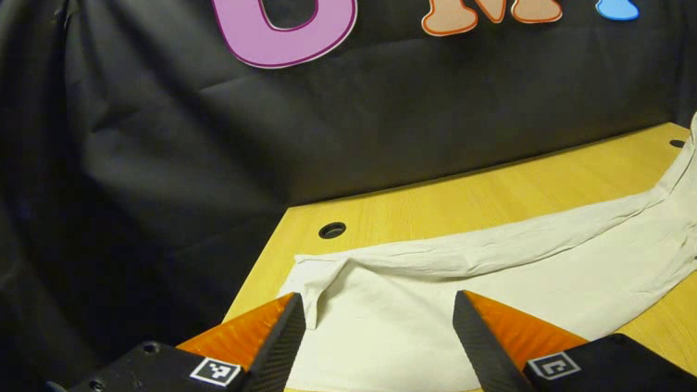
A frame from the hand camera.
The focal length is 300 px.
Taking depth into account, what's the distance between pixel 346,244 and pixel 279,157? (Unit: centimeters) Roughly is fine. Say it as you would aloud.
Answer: Twenty-five centimetres
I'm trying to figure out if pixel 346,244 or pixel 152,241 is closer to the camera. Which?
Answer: Pixel 346,244
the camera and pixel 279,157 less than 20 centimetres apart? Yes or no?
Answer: No
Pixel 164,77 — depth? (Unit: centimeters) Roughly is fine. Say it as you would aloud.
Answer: Forty-seven centimetres
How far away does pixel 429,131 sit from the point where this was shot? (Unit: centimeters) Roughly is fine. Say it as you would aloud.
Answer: Fifty-four centimetres
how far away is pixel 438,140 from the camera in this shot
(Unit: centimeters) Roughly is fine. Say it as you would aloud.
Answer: Fifty-five centimetres
